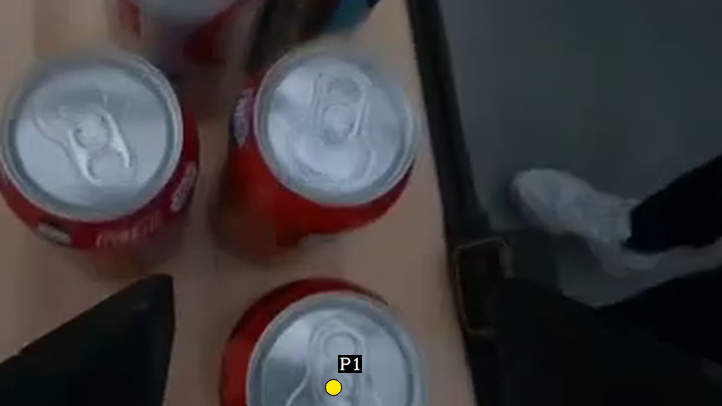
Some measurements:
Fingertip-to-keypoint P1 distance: 9 centimeters.
